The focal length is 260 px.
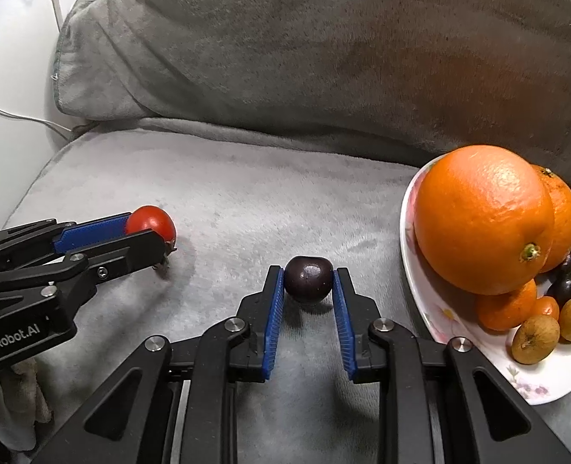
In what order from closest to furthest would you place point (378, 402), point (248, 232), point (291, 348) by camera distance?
point (378, 402)
point (291, 348)
point (248, 232)

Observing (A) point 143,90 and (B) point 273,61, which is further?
(A) point 143,90

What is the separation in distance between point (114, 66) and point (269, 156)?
239mm

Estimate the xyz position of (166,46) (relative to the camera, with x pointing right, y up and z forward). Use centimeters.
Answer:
(-11.2, 16.3, 17.5)

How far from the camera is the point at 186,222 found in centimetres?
18.1

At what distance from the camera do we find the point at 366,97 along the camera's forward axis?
0.157 m

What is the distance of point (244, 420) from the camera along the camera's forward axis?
0.102 m

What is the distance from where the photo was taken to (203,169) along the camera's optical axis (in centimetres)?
21.4

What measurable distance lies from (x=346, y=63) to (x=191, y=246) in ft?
0.521

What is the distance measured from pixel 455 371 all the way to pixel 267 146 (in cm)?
21.4

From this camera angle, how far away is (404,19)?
103 mm

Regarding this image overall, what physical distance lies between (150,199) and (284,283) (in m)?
0.147

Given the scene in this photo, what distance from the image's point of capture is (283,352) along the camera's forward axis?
0.404 ft

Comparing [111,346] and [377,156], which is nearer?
[111,346]

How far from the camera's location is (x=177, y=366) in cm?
6.8

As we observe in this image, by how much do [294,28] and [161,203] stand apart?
0.164 metres

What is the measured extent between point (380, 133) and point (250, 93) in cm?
11.0

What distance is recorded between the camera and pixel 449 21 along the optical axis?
0.092 metres

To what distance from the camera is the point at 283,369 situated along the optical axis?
4.63 inches

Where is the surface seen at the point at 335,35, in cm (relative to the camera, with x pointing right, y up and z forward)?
(2.9, 12.2, 12.7)

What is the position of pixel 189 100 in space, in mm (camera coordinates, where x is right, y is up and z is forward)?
(-100, 130, 228)

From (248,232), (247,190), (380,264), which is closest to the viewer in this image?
(380,264)

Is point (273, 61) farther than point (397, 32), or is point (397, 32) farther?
point (273, 61)
